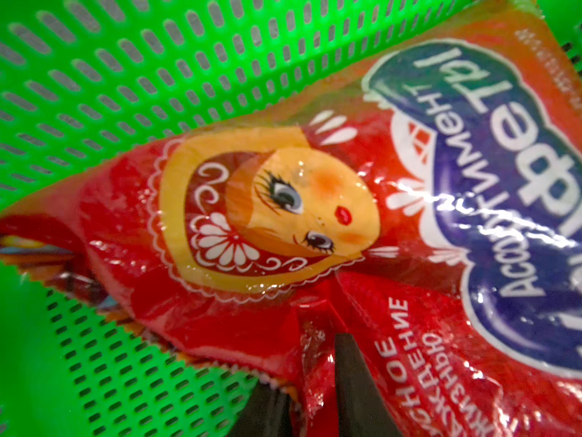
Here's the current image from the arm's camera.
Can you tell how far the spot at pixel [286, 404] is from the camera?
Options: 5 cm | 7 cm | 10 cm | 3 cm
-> 7 cm
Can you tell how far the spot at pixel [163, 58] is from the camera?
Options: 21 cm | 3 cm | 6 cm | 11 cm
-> 11 cm
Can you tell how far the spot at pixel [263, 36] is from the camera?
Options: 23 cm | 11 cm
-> 11 cm
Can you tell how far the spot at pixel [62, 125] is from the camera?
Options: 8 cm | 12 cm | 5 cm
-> 12 cm
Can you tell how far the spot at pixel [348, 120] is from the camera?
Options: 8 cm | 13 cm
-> 8 cm
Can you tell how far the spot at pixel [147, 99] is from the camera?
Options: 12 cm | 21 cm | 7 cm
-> 12 cm
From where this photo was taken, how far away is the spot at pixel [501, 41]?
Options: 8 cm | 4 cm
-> 8 cm
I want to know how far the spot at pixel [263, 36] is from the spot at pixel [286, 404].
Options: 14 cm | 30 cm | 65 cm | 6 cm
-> 14 cm
